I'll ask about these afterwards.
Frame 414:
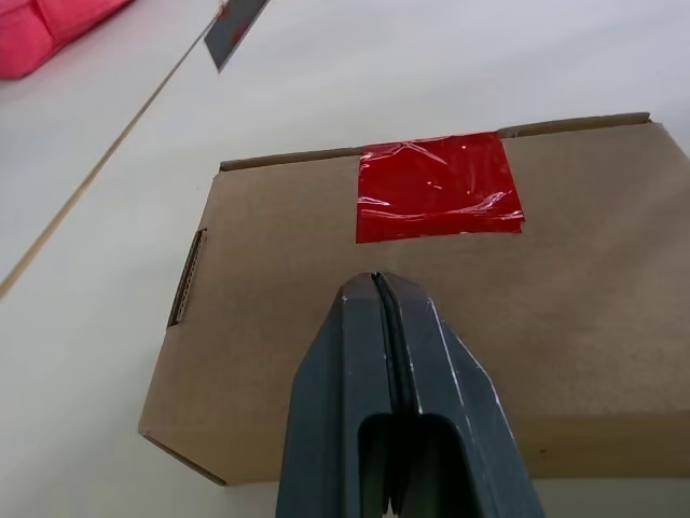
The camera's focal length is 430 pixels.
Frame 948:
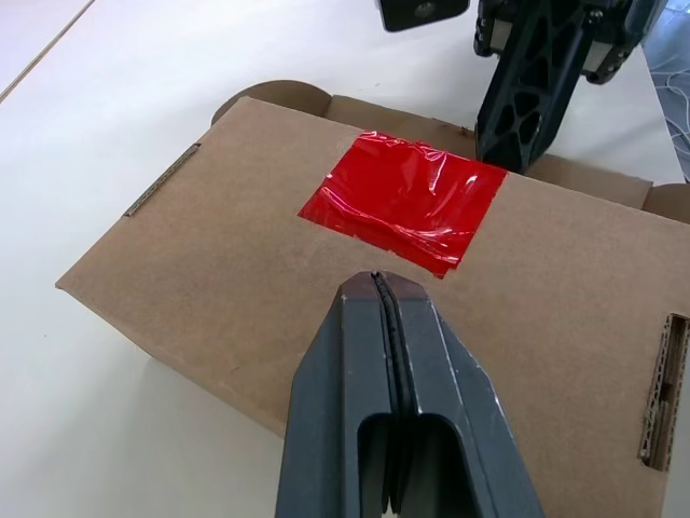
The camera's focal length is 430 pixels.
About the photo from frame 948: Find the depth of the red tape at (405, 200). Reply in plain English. The depth of the red tape at (405, 200) is 4.7 inches.
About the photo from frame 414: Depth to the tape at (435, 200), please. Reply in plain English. The distance between the lens and the tape at (435, 200) is 4.7 inches.
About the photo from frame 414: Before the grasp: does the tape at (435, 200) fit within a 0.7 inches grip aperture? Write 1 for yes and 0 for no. 0
